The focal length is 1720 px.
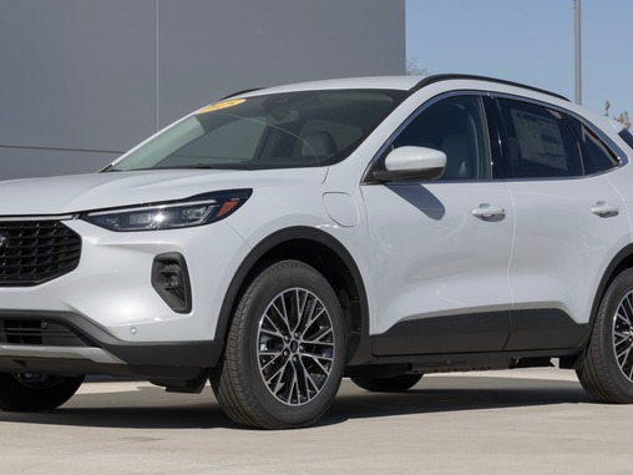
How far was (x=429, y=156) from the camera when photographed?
29.8ft

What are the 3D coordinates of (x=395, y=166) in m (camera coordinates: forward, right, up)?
(9.09, 0.42, 0.37)

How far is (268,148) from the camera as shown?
9.56 metres

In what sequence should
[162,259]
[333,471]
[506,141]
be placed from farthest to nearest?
[506,141]
[162,259]
[333,471]

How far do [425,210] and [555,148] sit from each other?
1664mm

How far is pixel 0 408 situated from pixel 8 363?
1.36 m

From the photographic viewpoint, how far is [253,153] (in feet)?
31.2

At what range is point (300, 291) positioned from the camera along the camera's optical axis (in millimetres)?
8726

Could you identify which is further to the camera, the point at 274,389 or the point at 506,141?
the point at 506,141

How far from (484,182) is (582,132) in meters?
1.42

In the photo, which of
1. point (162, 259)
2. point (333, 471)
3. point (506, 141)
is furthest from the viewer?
point (506, 141)

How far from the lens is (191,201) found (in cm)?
839

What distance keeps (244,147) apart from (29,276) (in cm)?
165

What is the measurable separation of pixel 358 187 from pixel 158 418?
1769 mm

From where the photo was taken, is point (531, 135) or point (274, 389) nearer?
point (274, 389)

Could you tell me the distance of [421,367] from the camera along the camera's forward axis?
31.4ft

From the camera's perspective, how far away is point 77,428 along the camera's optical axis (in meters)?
8.92

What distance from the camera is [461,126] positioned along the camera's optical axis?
10063 mm

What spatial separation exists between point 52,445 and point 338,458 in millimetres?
1387

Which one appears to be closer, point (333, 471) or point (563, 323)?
point (333, 471)

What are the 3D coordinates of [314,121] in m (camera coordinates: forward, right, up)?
(9.69, -0.01, 0.65)

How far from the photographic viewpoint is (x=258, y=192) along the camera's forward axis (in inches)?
339

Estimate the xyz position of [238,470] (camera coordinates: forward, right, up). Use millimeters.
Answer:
(7003, -316, -947)
